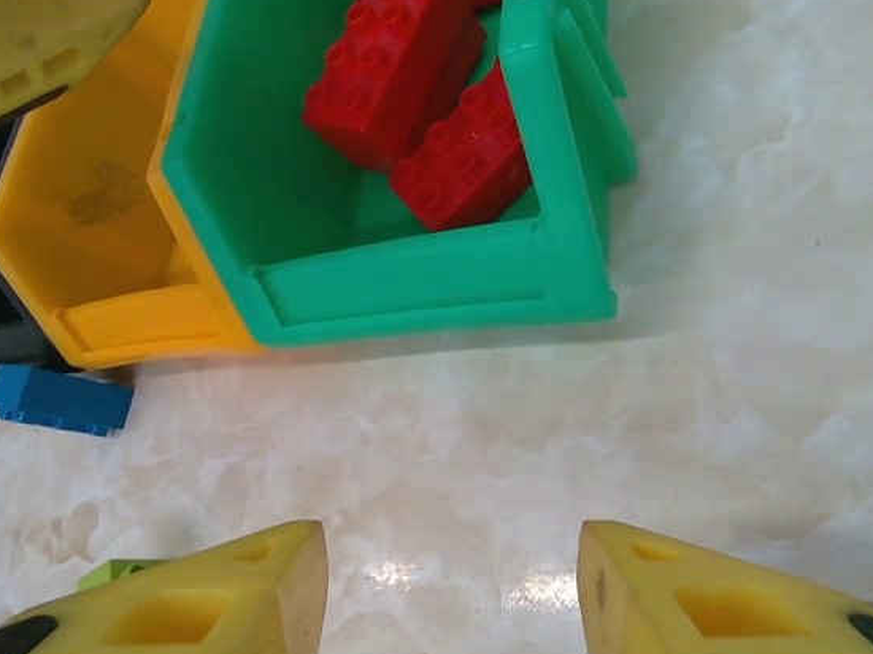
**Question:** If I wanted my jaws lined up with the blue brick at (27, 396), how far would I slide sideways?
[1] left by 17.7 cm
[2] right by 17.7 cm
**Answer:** 1

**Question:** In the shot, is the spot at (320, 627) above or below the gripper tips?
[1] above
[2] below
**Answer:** 2

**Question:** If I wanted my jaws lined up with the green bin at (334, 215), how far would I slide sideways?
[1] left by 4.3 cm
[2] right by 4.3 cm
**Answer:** 1

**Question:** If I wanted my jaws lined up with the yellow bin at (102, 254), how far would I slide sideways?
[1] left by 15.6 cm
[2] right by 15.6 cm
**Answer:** 1

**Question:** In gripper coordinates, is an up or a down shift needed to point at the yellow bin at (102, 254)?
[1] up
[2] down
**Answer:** 2

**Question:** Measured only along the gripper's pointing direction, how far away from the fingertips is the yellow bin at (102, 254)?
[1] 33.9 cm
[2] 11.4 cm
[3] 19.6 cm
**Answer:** 3

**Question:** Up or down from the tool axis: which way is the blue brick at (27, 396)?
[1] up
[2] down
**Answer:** 2

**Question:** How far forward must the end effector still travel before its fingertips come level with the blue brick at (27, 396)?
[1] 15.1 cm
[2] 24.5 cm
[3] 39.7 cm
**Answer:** 1

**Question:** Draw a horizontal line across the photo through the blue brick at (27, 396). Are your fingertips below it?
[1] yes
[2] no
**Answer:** 1

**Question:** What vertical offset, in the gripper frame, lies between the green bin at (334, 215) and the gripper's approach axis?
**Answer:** up by 0.5 cm

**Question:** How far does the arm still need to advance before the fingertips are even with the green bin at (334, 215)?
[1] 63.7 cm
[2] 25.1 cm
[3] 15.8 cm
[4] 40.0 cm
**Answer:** 3

